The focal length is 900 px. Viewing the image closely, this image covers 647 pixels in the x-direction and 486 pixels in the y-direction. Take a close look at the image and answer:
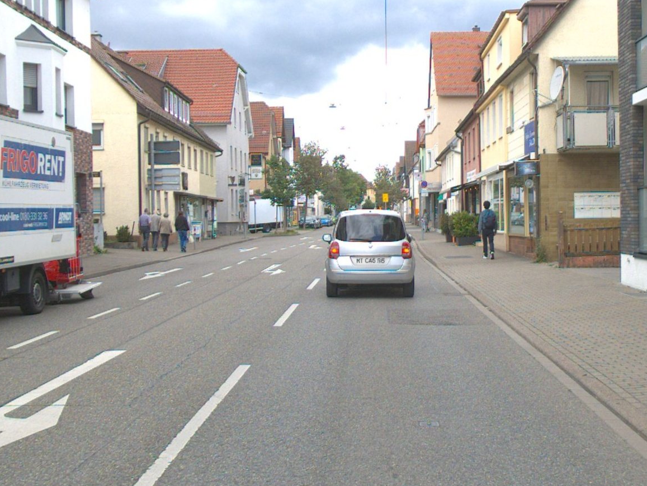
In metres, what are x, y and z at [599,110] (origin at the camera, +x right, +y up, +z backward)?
(7.99, 3.66, -25.54)

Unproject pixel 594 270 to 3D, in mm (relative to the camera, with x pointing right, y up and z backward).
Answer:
(6595, -652, -21613)

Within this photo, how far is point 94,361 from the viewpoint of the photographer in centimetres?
1023

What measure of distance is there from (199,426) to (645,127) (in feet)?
40.6

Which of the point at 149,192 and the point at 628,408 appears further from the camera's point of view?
the point at 149,192

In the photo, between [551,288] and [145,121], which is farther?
[145,121]

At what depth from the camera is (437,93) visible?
6770 centimetres

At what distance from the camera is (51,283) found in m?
16.3

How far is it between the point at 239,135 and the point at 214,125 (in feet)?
21.5

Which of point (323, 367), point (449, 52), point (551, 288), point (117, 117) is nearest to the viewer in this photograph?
point (323, 367)

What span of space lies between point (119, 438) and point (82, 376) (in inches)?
109

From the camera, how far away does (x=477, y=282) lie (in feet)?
66.2

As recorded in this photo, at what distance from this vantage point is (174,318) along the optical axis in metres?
14.3

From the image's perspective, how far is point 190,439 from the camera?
6590mm

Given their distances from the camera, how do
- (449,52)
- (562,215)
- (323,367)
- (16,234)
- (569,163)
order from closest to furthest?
(323,367) < (16,234) < (562,215) < (569,163) < (449,52)

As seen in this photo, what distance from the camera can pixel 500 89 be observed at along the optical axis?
3200 cm

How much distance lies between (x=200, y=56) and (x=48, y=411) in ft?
221

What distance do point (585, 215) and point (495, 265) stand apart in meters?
2.92

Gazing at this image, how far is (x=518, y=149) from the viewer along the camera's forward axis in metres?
29.7

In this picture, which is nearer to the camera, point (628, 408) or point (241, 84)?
point (628, 408)

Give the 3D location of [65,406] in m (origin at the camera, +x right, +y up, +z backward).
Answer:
(-2.17, -1.31, -7.83)

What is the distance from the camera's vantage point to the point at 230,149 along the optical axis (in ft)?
224

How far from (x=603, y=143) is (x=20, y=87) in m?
16.5
